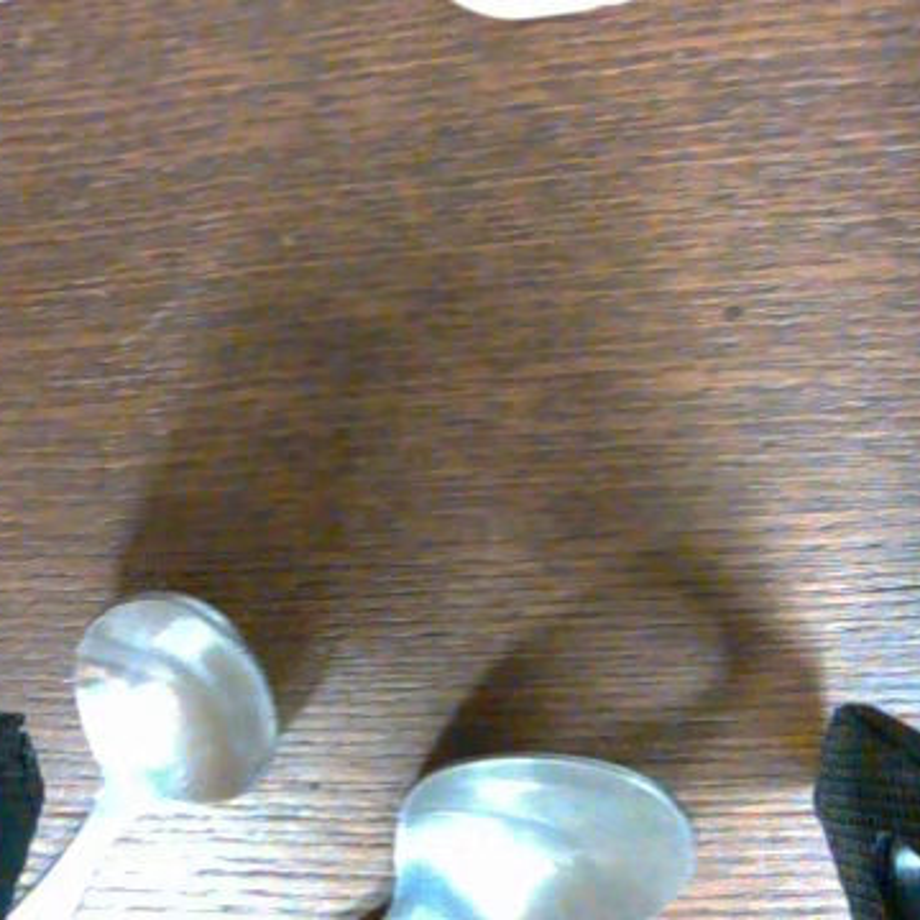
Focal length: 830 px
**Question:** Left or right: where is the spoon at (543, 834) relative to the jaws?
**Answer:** Looks like right.

